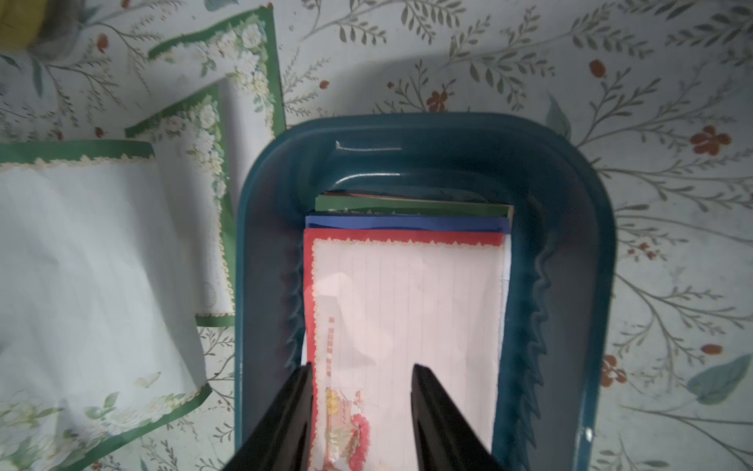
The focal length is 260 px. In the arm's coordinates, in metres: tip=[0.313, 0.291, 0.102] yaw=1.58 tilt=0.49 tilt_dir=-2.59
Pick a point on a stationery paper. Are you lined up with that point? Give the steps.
Stationery paper: at (404, 309)
Spot straight below the gripper: (398, 310)
Gap right in the image ≈ 0.004 m
Gap up in the image ≈ 0.001 m
Image right, in the arm's axes = (cos(yaw), sin(yaw)) = (cos(1.58), sin(1.58)) = (-0.009, 1.000)
Image up, in the arm's axes = (-sin(yaw), cos(yaw)) = (-1.000, -0.009)
Move = gap right × image right + gap up × image up = 0.004 × (-0.009, 1.000) + 0.001 × (-1.000, -0.009) = (-0.001, 0.004) m
New position = tip + move = (0.313, 0.291) + (-0.001, 0.004) = (0.312, 0.295) m
Length of the move = √((-0.001)² + 0.004²) = 0.004 m
Lined up (within 0.02 m)? 0.004 < 0.02, so yes
